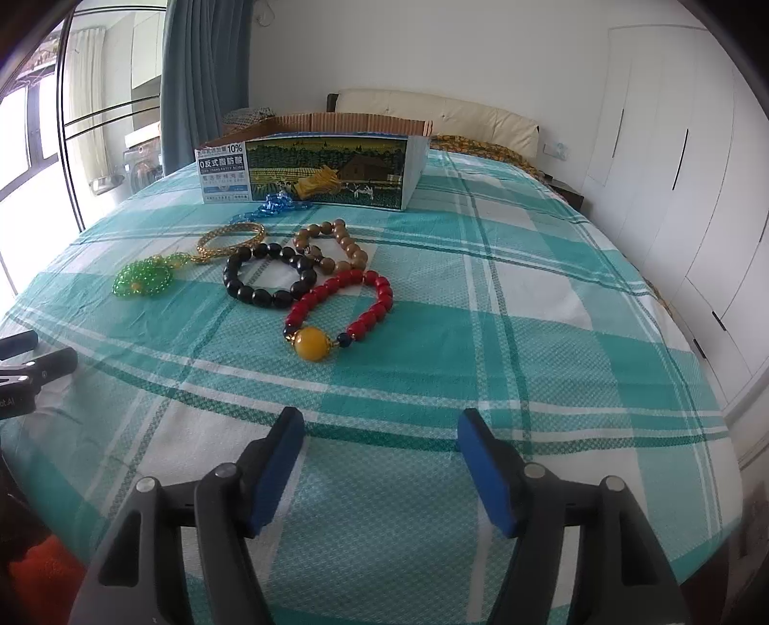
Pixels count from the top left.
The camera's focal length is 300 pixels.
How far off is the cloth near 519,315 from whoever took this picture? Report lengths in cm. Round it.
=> 18 centimetres
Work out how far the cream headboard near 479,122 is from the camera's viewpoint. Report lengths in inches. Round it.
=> 70 inches
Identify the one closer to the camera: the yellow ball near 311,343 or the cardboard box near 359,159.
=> the yellow ball
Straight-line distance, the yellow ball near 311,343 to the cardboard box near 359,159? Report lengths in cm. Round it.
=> 22 centimetres
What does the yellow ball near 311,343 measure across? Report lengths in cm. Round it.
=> 2 centimetres
